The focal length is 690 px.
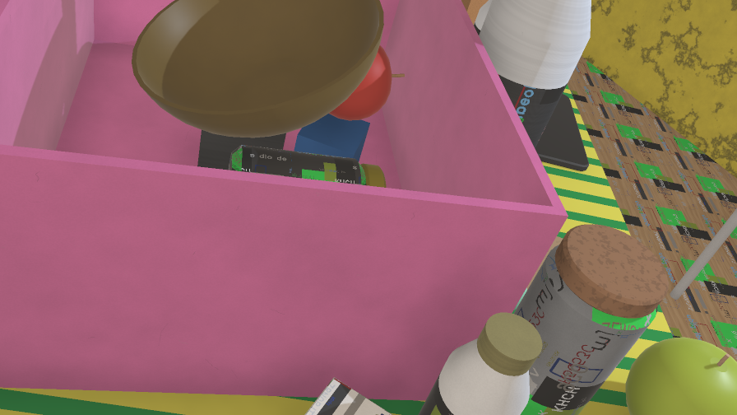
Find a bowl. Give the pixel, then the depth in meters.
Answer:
(257, 61), 0.502 meters

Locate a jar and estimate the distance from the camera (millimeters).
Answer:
(588,314), 387 millimeters

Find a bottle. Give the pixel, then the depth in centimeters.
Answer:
(488, 371), 34.6 centimeters

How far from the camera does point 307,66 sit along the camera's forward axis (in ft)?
1.614

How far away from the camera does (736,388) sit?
431 millimetres

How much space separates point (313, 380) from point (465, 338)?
0.096 metres

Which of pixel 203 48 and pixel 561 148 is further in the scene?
pixel 561 148

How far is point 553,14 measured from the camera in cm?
46.9

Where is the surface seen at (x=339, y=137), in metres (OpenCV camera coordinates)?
(-0.024, -0.057, 0.568)

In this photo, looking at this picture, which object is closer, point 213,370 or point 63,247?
point 63,247

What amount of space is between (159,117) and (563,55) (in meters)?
0.345

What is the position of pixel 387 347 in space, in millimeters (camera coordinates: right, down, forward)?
(11, 83, 409)

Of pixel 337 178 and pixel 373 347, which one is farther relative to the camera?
pixel 337 178

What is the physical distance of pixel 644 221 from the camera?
2.334 metres

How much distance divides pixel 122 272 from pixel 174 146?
0.259 metres

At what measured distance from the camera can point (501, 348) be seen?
33.7cm

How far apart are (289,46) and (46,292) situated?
0.822 ft

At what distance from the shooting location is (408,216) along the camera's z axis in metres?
0.339

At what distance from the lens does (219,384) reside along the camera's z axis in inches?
16.25

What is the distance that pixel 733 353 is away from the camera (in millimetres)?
1944
